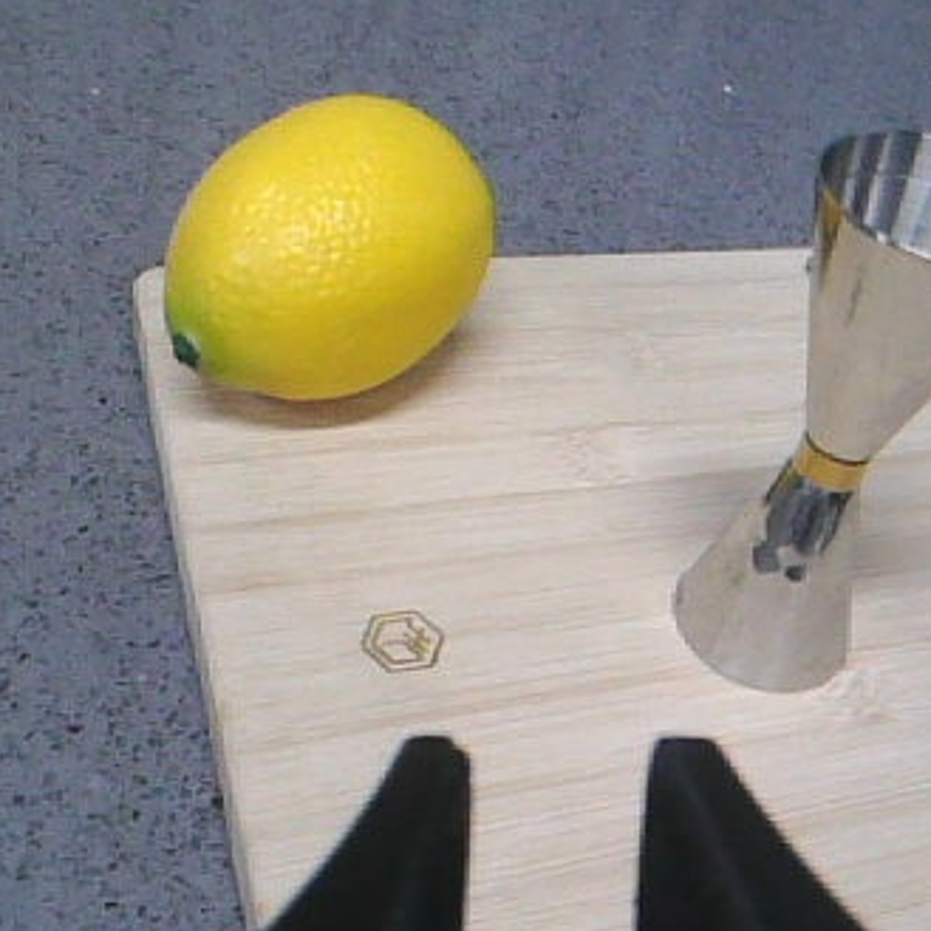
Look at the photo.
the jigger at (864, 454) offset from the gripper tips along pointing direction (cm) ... 16.0
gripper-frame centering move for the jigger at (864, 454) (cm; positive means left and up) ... (-6.2, -2.8)
